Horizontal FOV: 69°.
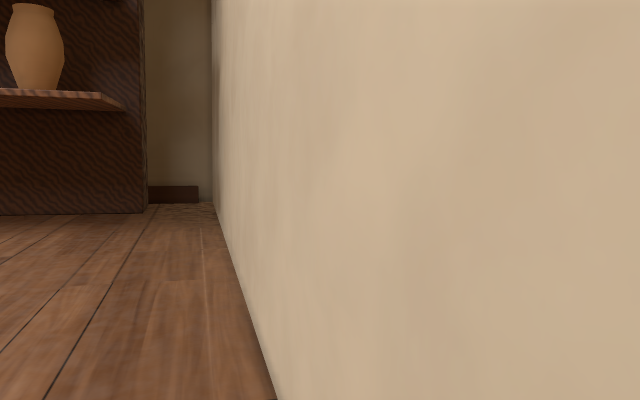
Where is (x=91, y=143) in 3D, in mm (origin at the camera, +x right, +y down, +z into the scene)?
(-1291, -319, 2632)

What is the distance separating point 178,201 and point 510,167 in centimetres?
324.1

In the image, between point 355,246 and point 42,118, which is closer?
point 355,246

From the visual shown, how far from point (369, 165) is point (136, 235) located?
1945 mm

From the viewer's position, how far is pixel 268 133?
2.672 ft

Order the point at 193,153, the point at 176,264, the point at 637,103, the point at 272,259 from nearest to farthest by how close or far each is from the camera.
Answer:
the point at 637,103 < the point at 272,259 < the point at 176,264 < the point at 193,153

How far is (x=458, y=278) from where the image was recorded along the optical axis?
23.0cm

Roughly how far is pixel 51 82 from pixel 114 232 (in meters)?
0.782

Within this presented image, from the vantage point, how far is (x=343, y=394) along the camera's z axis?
413mm

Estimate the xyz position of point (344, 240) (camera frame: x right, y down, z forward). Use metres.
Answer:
(0.021, 0.035, 0.406)

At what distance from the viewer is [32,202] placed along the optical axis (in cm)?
258.8

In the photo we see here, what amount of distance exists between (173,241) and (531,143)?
1.930 m

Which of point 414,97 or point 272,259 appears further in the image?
point 272,259

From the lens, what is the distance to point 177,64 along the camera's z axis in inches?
127.76

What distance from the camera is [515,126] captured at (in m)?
0.188

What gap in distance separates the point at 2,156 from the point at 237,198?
1.853 meters

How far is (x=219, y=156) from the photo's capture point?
2415 mm

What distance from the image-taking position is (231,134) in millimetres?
1623

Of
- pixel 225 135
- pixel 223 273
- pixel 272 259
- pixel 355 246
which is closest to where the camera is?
pixel 355 246

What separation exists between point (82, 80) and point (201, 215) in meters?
0.989

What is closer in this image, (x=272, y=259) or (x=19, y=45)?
(x=272, y=259)

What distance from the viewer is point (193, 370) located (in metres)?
0.840

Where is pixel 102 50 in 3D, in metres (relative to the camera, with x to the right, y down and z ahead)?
(-1.211, -0.832, 2.594)
